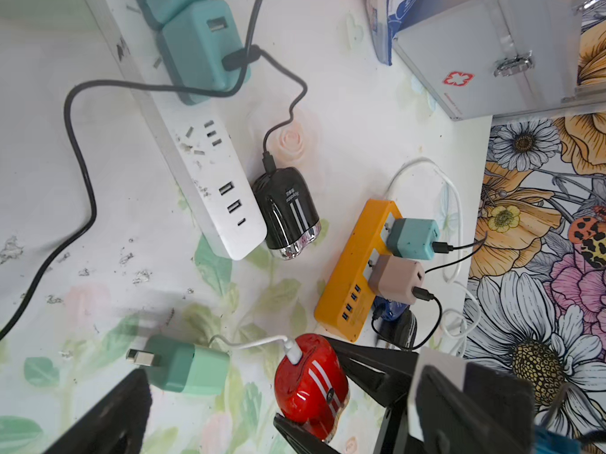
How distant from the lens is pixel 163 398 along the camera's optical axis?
8.65 inches

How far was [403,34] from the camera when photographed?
14.67 inches

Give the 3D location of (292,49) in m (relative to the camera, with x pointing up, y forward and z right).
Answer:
(0.159, 0.281, -0.011)

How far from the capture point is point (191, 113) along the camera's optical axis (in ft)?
0.628

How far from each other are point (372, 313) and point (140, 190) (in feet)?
1.003

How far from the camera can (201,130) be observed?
197mm

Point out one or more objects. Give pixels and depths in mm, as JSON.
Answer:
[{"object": "orange power strip", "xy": [349, 282], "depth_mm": 330}]

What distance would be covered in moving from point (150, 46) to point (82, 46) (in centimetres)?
4.0

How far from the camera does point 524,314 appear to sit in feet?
2.098

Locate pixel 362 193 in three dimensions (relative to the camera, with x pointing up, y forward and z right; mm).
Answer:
(41, 378, 72)

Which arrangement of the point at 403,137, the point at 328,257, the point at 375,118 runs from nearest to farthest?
the point at 328,257 < the point at 375,118 < the point at 403,137

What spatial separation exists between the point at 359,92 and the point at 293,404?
0.314 metres

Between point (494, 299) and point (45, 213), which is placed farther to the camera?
point (494, 299)

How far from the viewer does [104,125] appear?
0.585ft

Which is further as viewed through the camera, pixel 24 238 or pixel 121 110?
pixel 121 110

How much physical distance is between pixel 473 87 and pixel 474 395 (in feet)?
1.449

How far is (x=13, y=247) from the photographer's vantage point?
6.05 inches

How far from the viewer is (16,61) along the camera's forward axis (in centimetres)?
14.7
